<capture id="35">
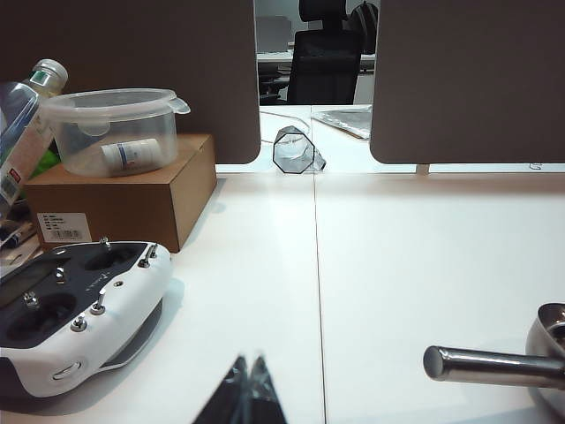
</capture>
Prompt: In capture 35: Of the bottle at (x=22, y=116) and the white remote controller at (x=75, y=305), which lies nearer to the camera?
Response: The white remote controller

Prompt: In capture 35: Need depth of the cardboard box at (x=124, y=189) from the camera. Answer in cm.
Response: 47 cm

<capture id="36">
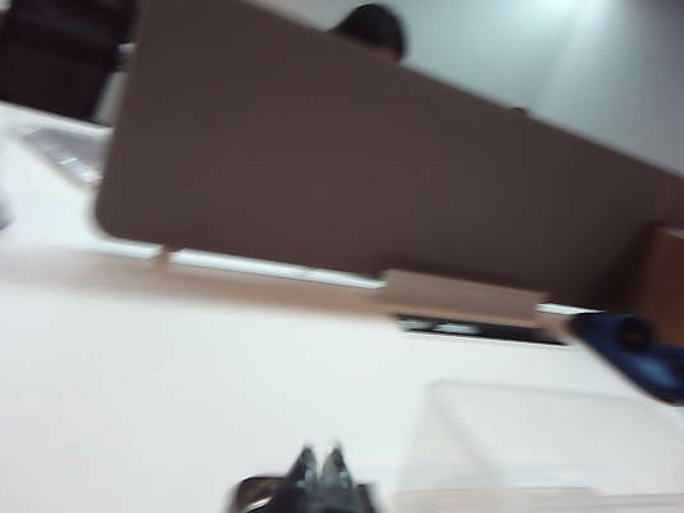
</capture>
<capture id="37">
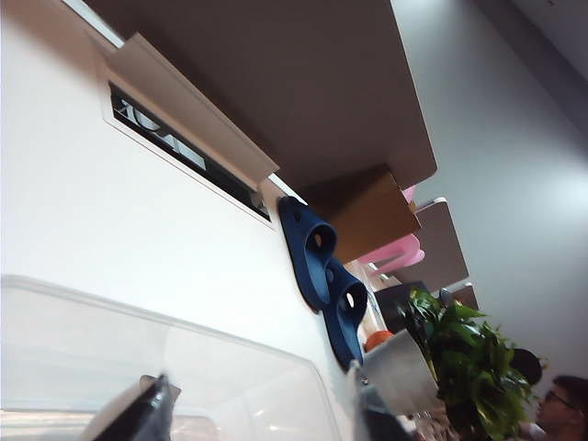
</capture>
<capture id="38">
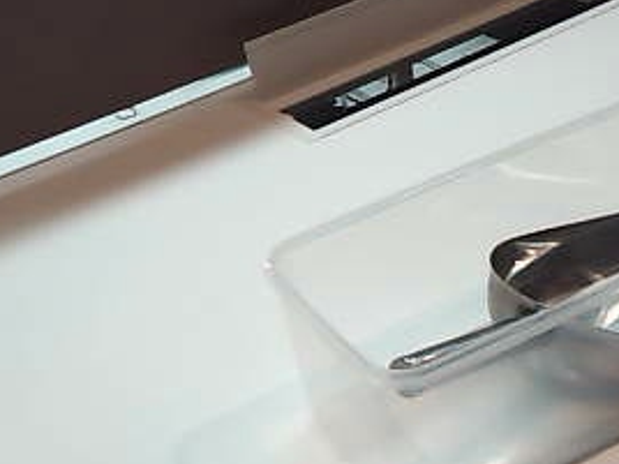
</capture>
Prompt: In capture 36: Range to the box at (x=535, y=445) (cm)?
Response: 58 cm

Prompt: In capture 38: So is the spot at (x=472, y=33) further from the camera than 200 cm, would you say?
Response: No

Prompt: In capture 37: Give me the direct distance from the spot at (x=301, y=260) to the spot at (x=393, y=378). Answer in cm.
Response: 28 cm

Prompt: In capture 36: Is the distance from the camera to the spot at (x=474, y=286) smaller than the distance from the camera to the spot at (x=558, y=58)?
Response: Yes

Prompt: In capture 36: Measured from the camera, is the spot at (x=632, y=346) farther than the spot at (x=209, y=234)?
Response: Yes

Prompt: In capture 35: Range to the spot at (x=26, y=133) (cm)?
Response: 46 cm

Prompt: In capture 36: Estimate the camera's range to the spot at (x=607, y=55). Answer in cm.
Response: 407 cm

